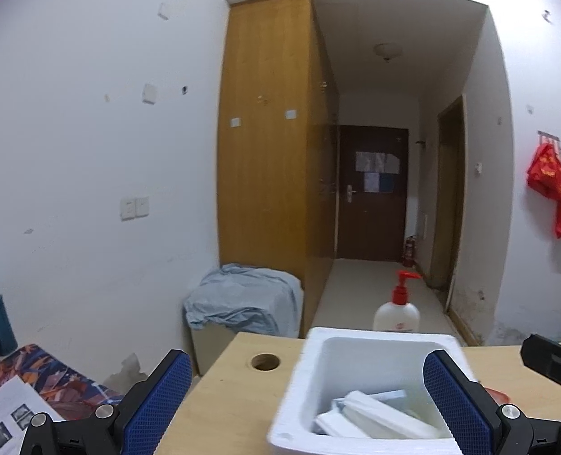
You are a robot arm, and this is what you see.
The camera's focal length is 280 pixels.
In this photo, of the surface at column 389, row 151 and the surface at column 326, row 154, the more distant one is the surface at column 389, row 151.
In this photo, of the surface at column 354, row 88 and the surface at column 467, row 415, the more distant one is the surface at column 354, row 88.
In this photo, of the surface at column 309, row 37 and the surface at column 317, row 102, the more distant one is the surface at column 317, row 102.
